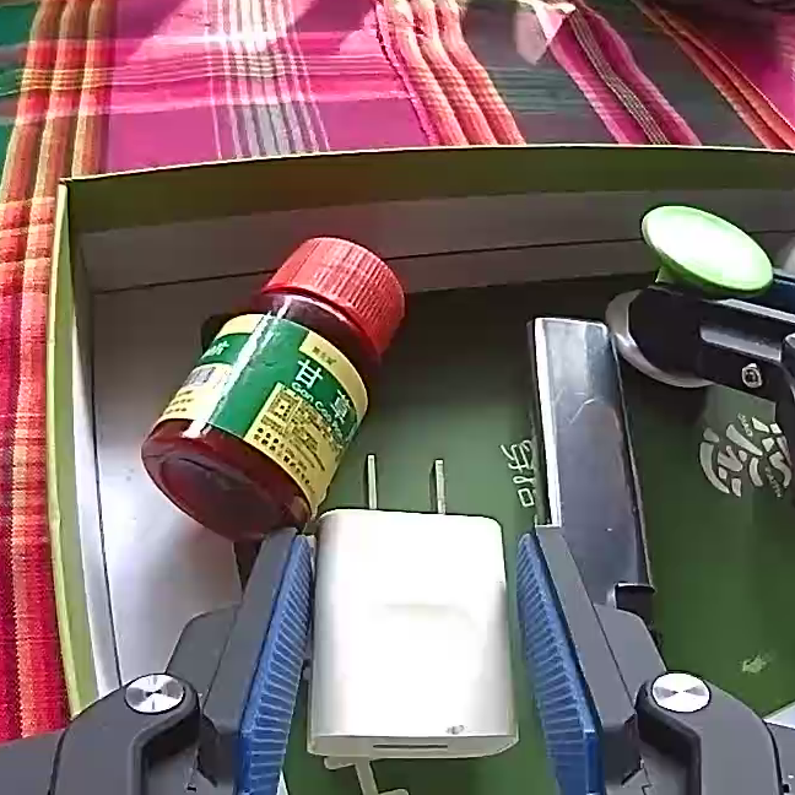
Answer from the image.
1. To grab the red-capped bottle at (275, 400) from the side while staying clear of the white plug adapter, approach from its left or right side, camera's view?
left
2. Would someone who claims the red-capped bottle at (275, 400) lies right of the image centre be mistaken?
yes
3. Which way would a fan aimed from the white plug adapter at the metal bar push the air, right or left as seen by the camera?
right
4. Pulling a blind down over this picture from the top, which disappears first: the red-capped bottle at (275, 400) or the white plug adapter?
the red-capped bottle
5. Would someone who claims the metal bar lies left of the image centre be mistaken?
yes
